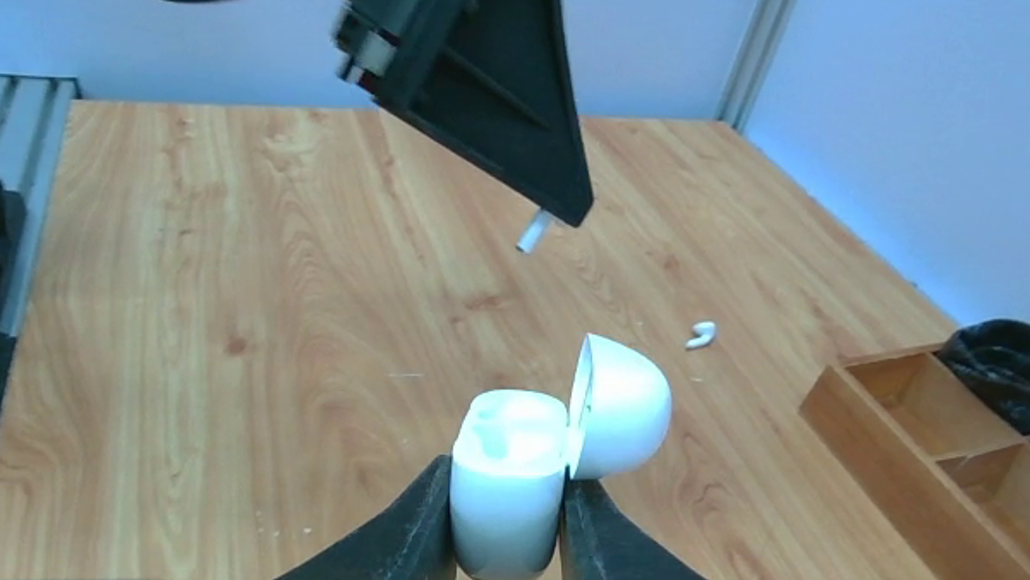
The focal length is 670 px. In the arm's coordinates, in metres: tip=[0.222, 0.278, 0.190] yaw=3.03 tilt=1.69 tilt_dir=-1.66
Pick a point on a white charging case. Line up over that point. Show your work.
White charging case: at (519, 445)
Going straight down, the gripper lands at: (510, 472)
Offset right in the image ≈ -0.002 m
Offset up in the image ≈ -0.016 m (measured parallel to the ground, though from here the point appears above the landing spot)
Image right, in the arm's axes = (cos(yaw), sin(yaw)) = (cos(3.03), sin(3.03)) = (-0.994, 0.111)
Image up, in the arm's axes = (-sin(yaw), cos(yaw)) = (-0.111, -0.994)
Move = offset right × image right + offset up × image up = -0.002 × (-0.994, 0.111) + (-0.016) × (-0.111, -0.994) = (0.004, 0.016) m
Goal = tip + move = (0.222, 0.278) + (0.004, 0.016) = (0.226, 0.294) m
Length of the move = √(0.004² + 0.016²) = 0.016 m
Lined up to begin with (within 0.02 m)? 0.016 < 0.02, so yes
